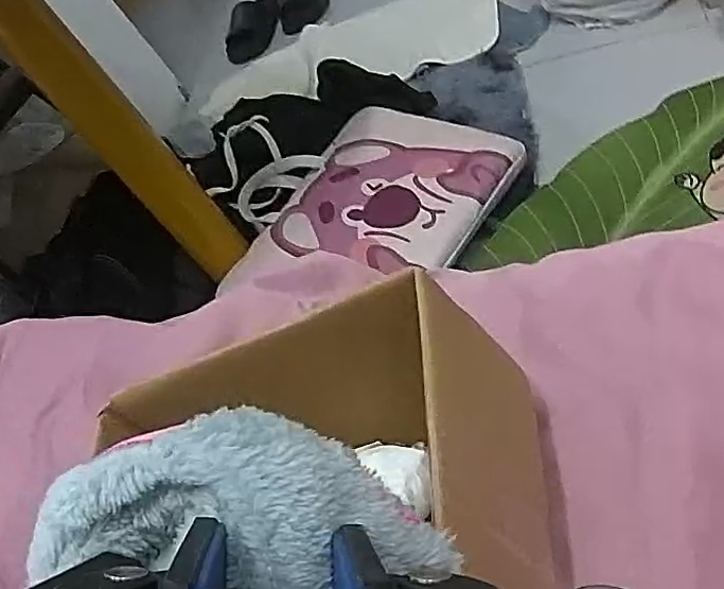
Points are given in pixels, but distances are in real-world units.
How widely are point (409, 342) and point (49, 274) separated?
1.08m

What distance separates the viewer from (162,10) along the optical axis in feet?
7.34

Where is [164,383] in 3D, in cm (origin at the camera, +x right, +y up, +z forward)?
(-7.7, -3.5, 30.3)

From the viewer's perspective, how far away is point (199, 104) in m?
1.67

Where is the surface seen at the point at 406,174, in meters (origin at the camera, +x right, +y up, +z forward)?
(0.060, 0.157, 1.033)

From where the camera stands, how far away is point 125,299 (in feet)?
3.75

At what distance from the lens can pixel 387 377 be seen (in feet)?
0.96

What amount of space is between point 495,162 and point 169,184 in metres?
0.42

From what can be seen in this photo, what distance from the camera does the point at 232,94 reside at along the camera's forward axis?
1607 millimetres

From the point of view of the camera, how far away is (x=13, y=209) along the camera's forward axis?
4.605 feet

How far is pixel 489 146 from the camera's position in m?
1.04

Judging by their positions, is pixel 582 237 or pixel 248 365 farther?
pixel 582 237

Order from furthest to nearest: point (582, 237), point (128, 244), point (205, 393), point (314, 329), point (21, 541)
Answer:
point (128, 244)
point (582, 237)
point (21, 541)
point (205, 393)
point (314, 329)

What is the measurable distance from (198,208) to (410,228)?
28.3 cm

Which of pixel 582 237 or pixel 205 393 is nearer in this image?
pixel 205 393

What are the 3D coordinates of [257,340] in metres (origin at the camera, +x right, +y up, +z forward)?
(-0.038, -0.016, 0.285)

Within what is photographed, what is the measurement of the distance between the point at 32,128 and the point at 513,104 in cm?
89.2

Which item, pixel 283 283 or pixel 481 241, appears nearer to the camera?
pixel 283 283

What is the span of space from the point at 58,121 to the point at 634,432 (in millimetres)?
1379

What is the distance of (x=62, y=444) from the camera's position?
17.04 inches

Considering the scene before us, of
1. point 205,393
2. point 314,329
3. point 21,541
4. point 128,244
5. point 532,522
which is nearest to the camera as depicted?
point 532,522

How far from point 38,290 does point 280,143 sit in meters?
0.46

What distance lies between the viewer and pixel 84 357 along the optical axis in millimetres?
469
